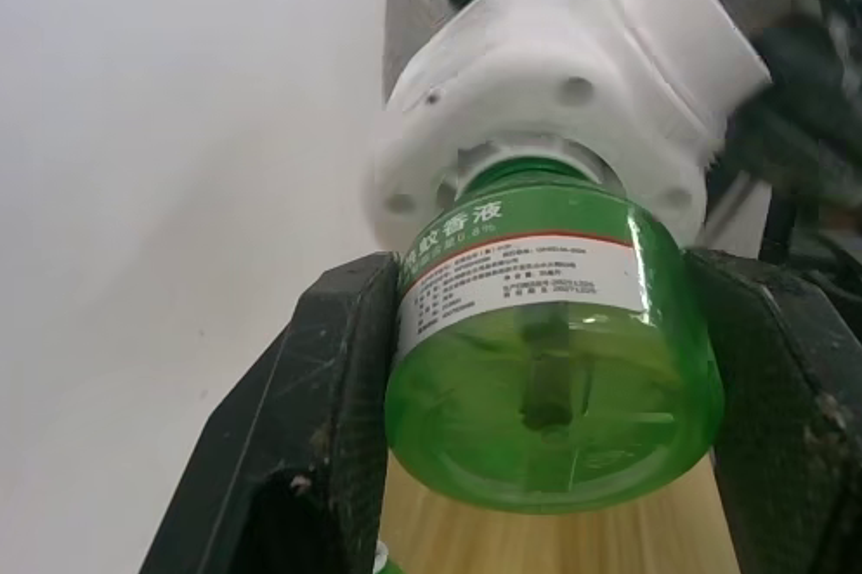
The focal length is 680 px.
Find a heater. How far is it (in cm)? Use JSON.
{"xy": [564, 108], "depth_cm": 11.1}
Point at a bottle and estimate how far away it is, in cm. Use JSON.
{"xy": [547, 359], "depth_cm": 7.6}
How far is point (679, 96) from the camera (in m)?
0.116
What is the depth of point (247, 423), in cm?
6.3
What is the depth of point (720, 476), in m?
0.080
